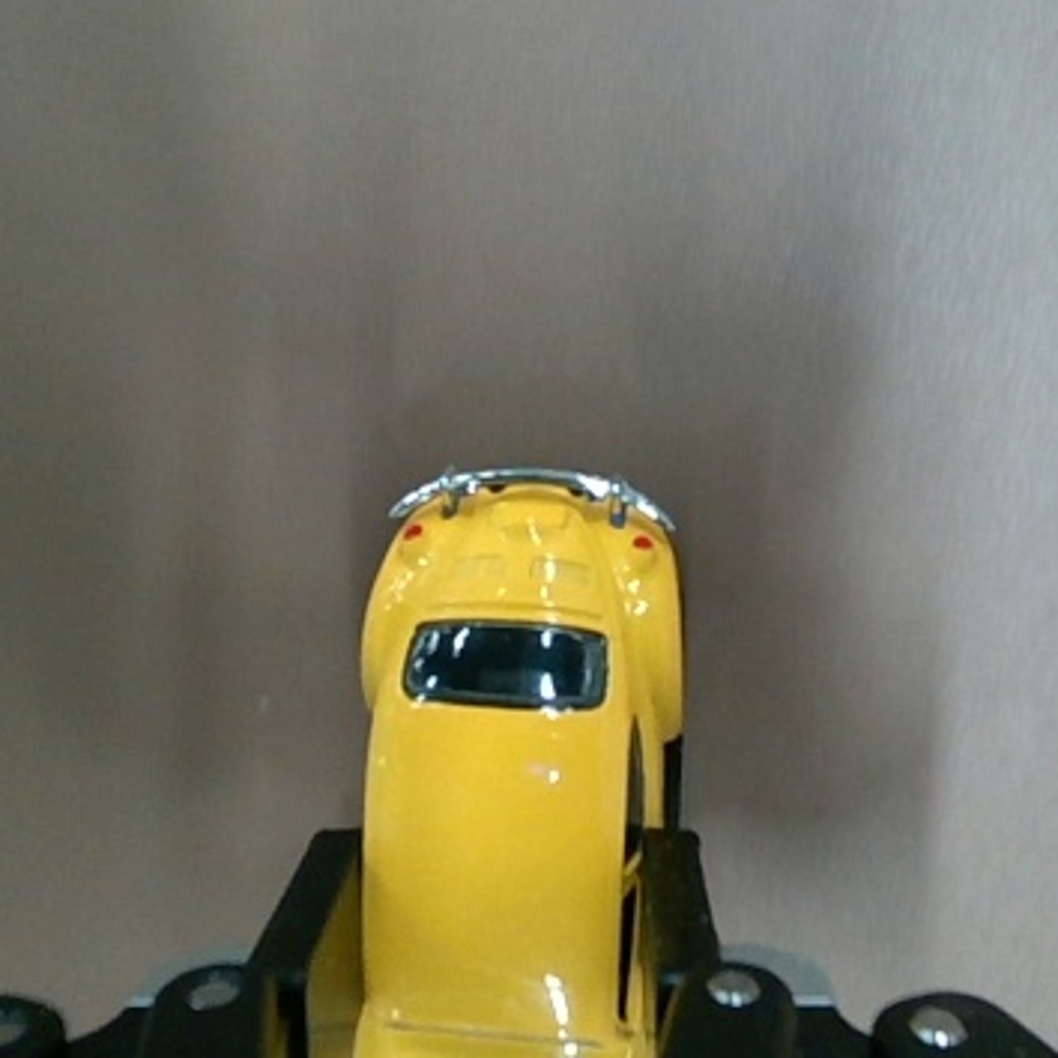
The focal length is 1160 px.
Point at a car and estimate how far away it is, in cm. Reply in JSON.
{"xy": [521, 647], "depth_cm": 14.6}
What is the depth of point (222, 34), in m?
0.17
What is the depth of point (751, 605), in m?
0.17
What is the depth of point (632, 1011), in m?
0.15
